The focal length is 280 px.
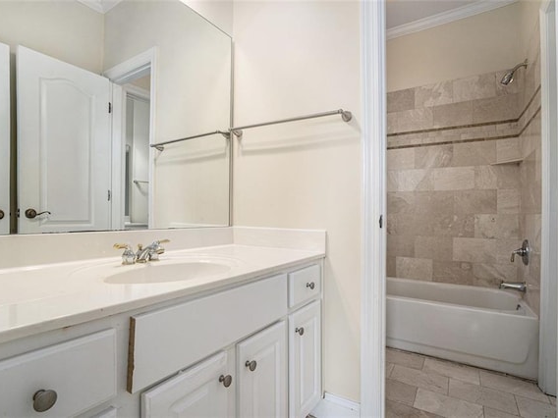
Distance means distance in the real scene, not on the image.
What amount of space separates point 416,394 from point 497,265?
52.3 inches

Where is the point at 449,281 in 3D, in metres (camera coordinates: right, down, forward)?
(1.48, 0.63, 2.45)

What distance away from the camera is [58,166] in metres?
1.00

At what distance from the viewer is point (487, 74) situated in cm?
230

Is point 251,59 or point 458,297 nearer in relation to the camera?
point 251,59

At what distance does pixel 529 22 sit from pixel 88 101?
2748 millimetres

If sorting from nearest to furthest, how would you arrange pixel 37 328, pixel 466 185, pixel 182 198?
pixel 37 328 < pixel 182 198 < pixel 466 185

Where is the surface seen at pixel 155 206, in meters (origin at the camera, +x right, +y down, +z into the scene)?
(-0.58, -0.01, 1.33)

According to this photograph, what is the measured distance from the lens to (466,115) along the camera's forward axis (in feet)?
7.86

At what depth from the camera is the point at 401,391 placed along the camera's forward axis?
1.62 m

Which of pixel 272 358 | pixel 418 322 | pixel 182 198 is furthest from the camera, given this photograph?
pixel 418 322

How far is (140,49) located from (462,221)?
2.59 metres

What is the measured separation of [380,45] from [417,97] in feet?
5.08

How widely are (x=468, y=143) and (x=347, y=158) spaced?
5.55 feet

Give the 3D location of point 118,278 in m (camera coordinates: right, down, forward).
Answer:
(-0.54, 0.23, 0.94)

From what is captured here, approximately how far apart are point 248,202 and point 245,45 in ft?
3.09

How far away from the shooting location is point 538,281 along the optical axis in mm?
1729

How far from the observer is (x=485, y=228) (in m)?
2.32

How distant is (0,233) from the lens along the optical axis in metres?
0.88

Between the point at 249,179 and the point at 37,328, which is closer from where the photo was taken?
the point at 37,328

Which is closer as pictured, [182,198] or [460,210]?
[182,198]

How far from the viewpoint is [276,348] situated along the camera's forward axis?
1.03m

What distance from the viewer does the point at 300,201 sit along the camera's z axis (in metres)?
1.46
